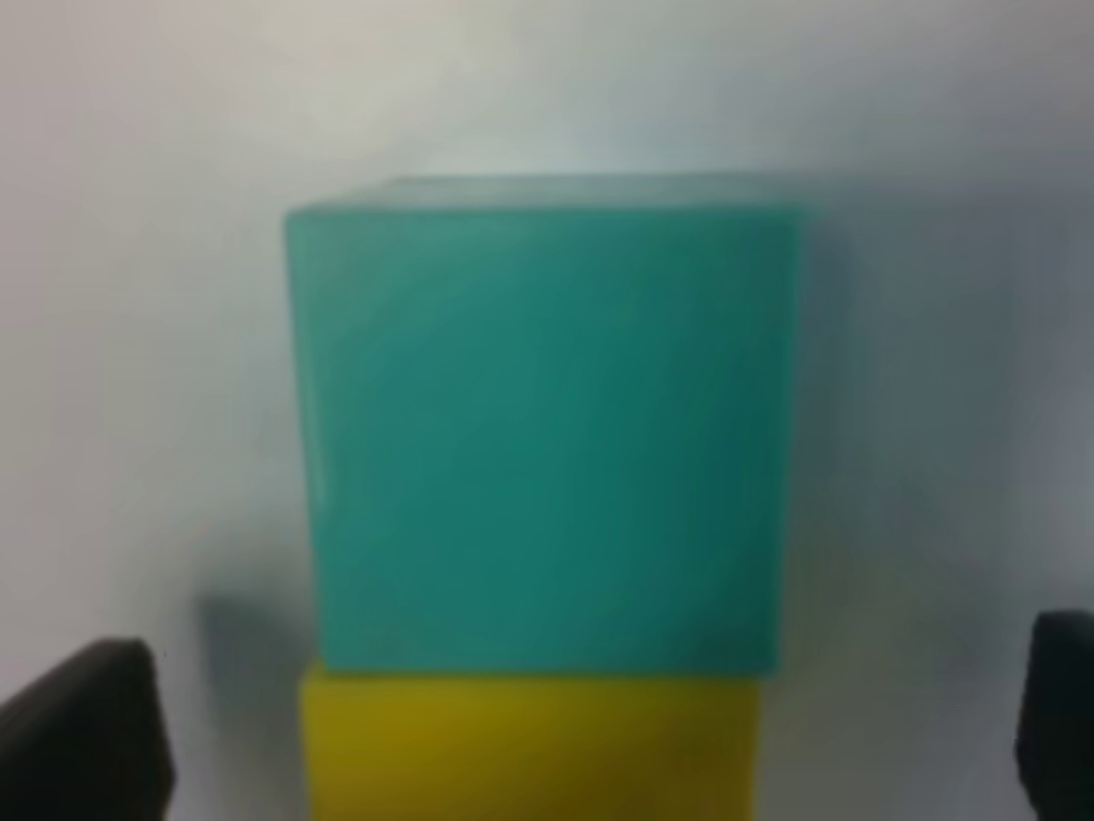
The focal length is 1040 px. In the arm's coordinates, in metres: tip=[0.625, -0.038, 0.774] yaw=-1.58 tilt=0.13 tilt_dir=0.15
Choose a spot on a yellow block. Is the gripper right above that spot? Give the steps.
Yellow block: pixel (532, 744)
Going straight down, the gripper lands at: (572, 671)
Offset right in the image ≈ -0.005 m
Offset up in the image ≈ 0.005 m (measured parallel to the ground, though from here the point appears below the landing spot)
Image right, in the arm's axes = (cos(yaw), sin(yaw)) = (cos(-1.58), sin(-1.58)) = (-0.009, -1.000)
Image up, in the arm's axes = (-sin(yaw), cos(yaw)) = (1.000, -0.009)
Move = offset right · image right + offset up · image up = -0.005 · (-0.009, -1.000) + 0.005 · (1.000, -0.009) = (0.005, 0.005) m
New position = tip + move = (0.625, -0.038) + (0.005, 0.005) = (0.630, -0.033) m
Length of the move = √(0.005² + 0.005²) = 0.007 m
Lined up (within 0.02 m)? 0.007 < 0.02, so yes
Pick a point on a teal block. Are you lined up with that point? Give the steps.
Teal block: pixel (544, 419)
Going straight down, the gripper lands at: (572, 671)
Offset right in the image ≈ -0.004 m
Offset up in the image ≈ 0.036 m
Image right, in the arm's axes = (cos(yaw), sin(yaw)) = (cos(-1.58), sin(-1.58)) = (-0.009, -1.000)
Image up, in the arm's axes = (-sin(yaw), cos(yaw)) = (1.000, -0.009)
Move = offset right · image right + offset up · image up = -0.004 · (-0.009, -1.000) + 0.036 · (1.000, -0.009) = (0.036, 0.004) m
New position = tip + move = (0.625, -0.038) + (0.036, 0.004) = (0.661, -0.034) m
Length of the move = √(0.036² + 0.004²) = 0.036 m
Lined up (within 0.02 m)? 0.036 ≥ 0.02, so no
